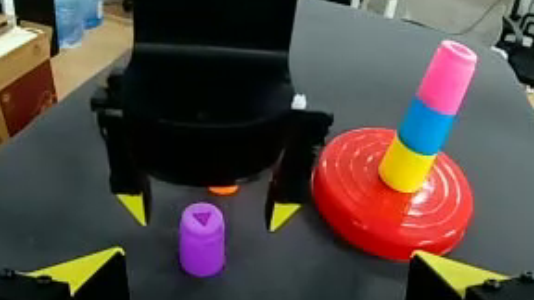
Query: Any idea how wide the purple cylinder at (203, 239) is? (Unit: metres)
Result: Approx. 0.04 metres.
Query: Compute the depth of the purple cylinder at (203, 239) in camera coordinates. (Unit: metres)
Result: Approx. 0.29 metres.
